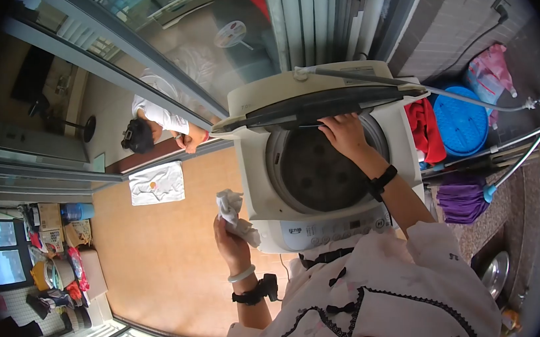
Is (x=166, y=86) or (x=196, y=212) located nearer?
(x=166, y=86)

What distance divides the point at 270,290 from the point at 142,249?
156.9 cm

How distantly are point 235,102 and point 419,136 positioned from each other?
2.061 feet

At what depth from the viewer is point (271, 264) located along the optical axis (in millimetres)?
1336

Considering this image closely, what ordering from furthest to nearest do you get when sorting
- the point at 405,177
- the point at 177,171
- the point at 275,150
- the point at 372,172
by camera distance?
the point at 177,171
the point at 275,150
the point at 405,177
the point at 372,172

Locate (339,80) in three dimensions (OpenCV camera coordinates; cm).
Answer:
(19.5, -24.7, 51.0)

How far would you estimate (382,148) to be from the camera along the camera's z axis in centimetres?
57.9

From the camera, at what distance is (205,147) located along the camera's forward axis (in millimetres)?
1433

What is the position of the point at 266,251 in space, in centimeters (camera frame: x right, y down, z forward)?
(-0.9, 23.5, 54.5)

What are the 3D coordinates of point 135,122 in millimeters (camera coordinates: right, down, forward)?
(-703, -247, 876)

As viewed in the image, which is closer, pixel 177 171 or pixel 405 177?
pixel 405 177

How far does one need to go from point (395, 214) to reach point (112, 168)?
2217mm

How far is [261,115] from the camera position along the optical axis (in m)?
0.423

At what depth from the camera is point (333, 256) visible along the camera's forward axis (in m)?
0.403

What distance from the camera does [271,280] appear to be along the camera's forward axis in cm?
40.5

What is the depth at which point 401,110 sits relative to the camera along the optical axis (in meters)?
0.489

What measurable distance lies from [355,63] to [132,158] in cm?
185.0

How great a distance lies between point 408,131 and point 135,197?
1.948 meters

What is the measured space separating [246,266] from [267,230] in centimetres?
15.1

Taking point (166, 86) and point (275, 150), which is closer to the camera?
point (275, 150)

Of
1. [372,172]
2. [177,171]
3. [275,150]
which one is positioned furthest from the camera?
[177,171]

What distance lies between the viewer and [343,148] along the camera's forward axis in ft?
1.379

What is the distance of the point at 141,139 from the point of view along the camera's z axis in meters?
0.908
